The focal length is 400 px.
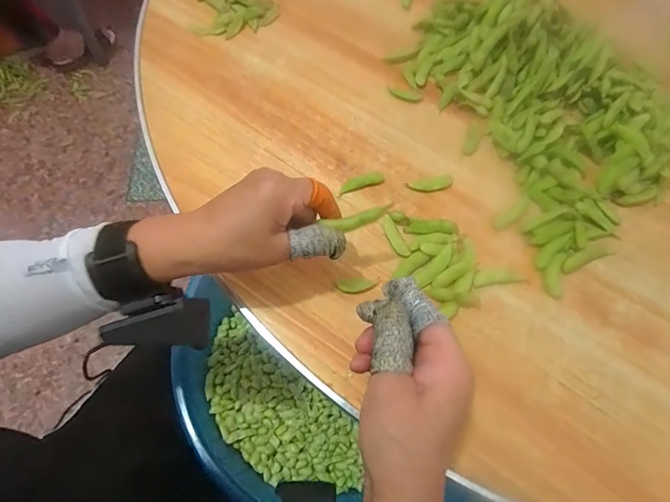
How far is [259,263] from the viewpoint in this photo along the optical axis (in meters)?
0.279

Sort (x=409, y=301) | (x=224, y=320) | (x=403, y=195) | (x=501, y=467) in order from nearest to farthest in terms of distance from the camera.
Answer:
(x=409, y=301) → (x=501, y=467) → (x=403, y=195) → (x=224, y=320)

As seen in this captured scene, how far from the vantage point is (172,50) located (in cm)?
46.6

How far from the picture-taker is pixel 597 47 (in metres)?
0.436

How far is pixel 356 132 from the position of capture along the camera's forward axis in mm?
427

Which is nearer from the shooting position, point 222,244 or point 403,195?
point 222,244

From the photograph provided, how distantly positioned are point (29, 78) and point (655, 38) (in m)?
1.829

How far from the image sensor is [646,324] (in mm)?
350

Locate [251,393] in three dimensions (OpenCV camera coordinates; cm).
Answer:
(-10.1, 17.3, 48.2)

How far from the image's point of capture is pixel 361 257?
362 mm

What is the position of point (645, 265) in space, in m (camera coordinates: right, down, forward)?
(0.293, 0.014, 0.376)

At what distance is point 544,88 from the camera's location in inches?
17.50

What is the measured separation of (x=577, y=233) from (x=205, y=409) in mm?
432

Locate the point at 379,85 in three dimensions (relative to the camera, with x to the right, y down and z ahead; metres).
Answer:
(0.051, -0.191, 0.459)

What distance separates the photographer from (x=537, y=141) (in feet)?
1.350

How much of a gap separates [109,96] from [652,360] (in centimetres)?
171.9

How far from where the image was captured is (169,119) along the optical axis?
414 millimetres

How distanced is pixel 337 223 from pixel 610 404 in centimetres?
26.2

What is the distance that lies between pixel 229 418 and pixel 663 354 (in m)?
0.437

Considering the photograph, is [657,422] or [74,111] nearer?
[657,422]

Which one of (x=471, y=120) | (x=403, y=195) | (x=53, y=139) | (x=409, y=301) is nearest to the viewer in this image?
(x=409, y=301)

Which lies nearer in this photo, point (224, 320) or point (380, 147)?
point (380, 147)

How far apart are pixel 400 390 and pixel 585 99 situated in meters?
0.420
